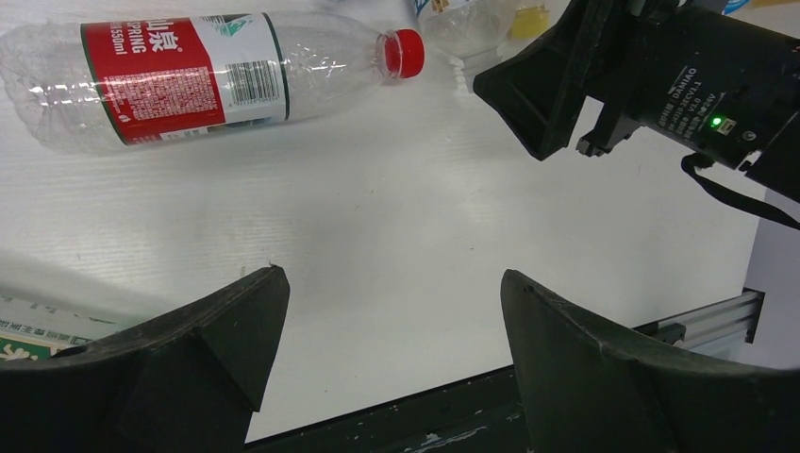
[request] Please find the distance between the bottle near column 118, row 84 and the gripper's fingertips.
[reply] 17.0 centimetres
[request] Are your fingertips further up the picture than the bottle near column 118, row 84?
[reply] no
